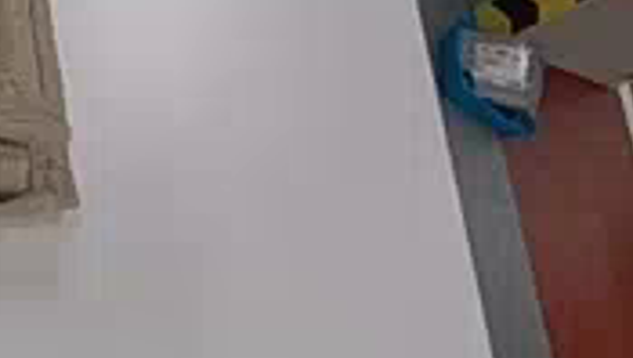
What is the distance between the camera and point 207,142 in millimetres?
327

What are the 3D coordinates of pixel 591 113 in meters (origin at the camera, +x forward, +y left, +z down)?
(2.740, -0.883, -0.209)

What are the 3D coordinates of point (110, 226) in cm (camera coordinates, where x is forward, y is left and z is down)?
(27.9, 7.6, 1.7)

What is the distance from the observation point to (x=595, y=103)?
2798mm

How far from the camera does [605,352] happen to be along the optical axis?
2.34 metres

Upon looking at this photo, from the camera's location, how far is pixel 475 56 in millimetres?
2075

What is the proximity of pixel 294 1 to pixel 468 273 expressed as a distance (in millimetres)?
169

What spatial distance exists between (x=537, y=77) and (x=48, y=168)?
2.05 metres

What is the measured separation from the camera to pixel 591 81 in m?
2.82

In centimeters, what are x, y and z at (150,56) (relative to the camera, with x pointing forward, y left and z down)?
(32.0, 6.9, -5.1)

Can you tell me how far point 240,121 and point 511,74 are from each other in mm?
1819

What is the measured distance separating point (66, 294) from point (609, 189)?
2.62m

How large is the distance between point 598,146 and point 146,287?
8.573 feet

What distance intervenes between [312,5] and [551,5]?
1.96 m

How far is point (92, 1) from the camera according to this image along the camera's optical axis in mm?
307

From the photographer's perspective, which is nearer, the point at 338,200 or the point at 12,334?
the point at 12,334

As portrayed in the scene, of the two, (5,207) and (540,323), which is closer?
(5,207)

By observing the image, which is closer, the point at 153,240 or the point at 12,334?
the point at 12,334

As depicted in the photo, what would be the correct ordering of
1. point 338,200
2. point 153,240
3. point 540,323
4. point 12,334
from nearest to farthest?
point 12,334, point 153,240, point 338,200, point 540,323

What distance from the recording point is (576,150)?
2.59 meters

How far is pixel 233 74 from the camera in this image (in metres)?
0.35

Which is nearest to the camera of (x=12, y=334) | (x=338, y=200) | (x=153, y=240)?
(x=12, y=334)

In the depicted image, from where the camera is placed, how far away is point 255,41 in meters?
0.37
